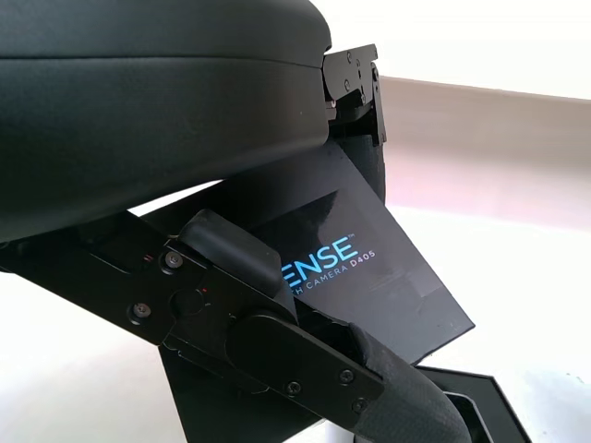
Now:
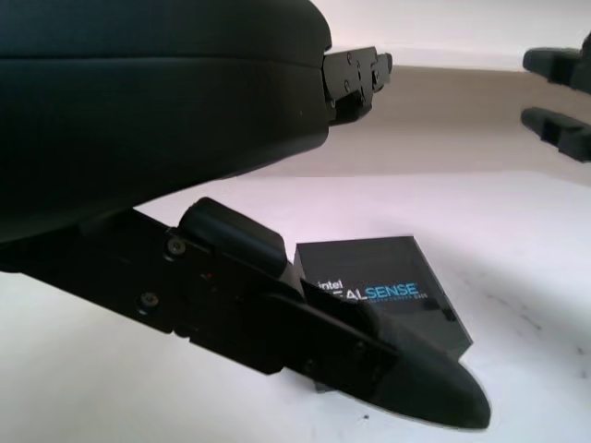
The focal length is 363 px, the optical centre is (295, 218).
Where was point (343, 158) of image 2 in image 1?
[452, 221]
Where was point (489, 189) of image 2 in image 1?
out of view
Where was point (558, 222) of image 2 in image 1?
out of view
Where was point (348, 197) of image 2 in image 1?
[447, 275]
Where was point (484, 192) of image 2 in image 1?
out of view
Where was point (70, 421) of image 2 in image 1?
out of view
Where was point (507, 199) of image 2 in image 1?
out of view
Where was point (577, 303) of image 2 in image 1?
out of view
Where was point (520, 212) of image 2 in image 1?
out of view
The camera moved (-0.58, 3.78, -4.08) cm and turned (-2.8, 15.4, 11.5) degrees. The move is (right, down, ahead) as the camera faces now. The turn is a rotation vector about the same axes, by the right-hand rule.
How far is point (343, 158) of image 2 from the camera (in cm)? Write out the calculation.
In image 1: (452, 221)
Lens distortion: small
With the camera's turn undone = (452, 221) rotated by (2.8, -15.4, -11.5) degrees = (343, 184)
Shift in y = 184 − 158 = 26 px
Pixels from centre = 184 − 218 = -34 px
Depth = (focal length × move down − pixels from centre × move ahead) / shift = (363 × 3.78 − (-34) × (-4.08)) / 26 = (1372.14 − 138.72) / 26 = 1233.42 / 26 = 47.4 cm
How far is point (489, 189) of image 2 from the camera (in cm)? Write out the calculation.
In image 1: out of view, so can't triangulate
Depth by eye ≈ 44.4 cm
